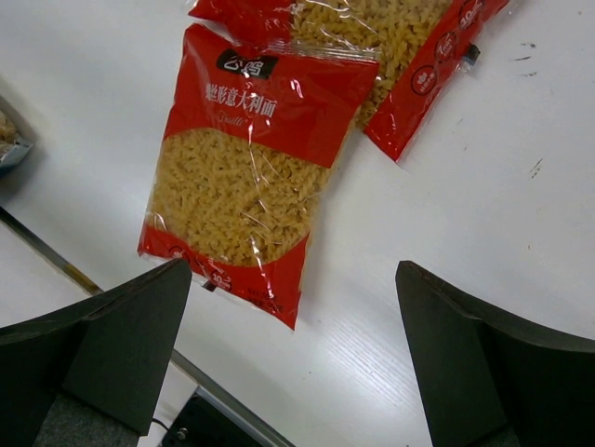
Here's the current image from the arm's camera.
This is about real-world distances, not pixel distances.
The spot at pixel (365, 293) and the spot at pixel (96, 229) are 28.6 cm apart.
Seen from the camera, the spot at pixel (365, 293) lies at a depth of 33.1 cm.
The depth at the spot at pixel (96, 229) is 38.2 cm.
